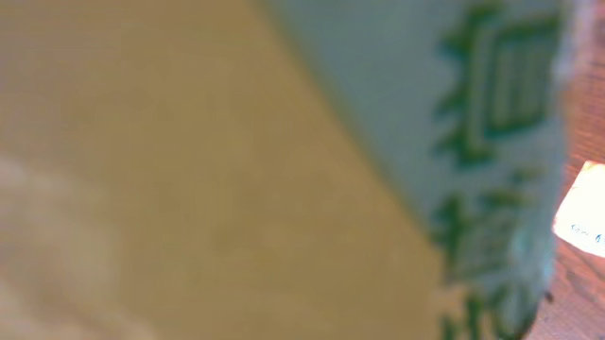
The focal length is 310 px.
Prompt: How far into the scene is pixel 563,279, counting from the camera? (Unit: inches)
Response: 11.1

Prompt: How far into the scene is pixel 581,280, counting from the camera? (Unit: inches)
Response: 10.7

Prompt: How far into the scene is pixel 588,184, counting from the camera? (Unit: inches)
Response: 10.6

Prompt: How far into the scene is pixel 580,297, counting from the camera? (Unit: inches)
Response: 10.5

